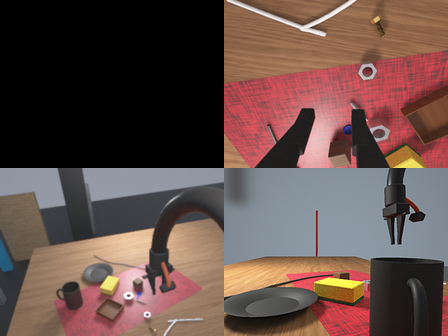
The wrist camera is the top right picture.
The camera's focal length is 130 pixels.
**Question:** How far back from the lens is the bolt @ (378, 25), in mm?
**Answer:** Approximately 174 mm.

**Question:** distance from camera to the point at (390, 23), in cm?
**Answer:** That's 17.9 cm.

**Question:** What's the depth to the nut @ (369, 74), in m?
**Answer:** I'd estimate 0.206 m.

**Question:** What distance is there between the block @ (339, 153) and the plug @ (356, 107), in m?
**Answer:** My estimate is 0.099 m.

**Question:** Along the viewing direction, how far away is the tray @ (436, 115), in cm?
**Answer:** It's roughly 23.3 cm from the lens.

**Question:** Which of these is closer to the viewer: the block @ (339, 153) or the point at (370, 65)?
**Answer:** Pretty sure it's the point at (370, 65).

